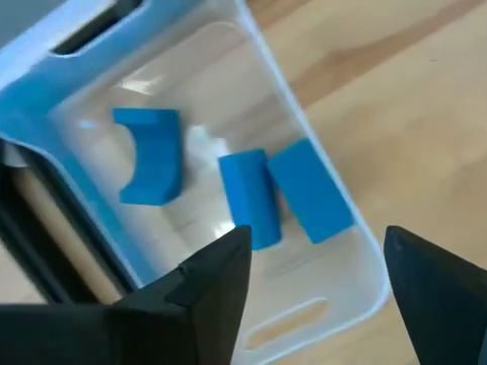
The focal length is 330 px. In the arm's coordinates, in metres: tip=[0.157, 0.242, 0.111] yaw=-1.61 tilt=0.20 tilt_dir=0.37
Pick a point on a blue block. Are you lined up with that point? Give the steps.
Blue block: at (317, 203)
Spot straight below the gripper: (323, 191)
Offset right in the image ≈ -0.004 m
Offset up in the image ≈ -0.007 m
Image right, in the arm's axes = (cos(yaw), sin(yaw)) = (cos(-1.61), sin(-1.61)) = (-0.039, -0.999)
Image up, in the arm's axes = (-sin(yaw), cos(yaw)) = (0.999, -0.039)
Move = offset right × image right + offset up × image up = -0.004 × (-0.039, -0.999) + (-0.007) × (0.999, -0.039) = (-0.007, 0.004) m
Target = tip + move = (0.157, 0.242) + (-0.007, 0.004) = (0.150, 0.246) m
Distance to move = √((-0.007)² + 0.004²) = 0.008 m
Lined up (within 0.02 m)? 0.008 < 0.02, so yes
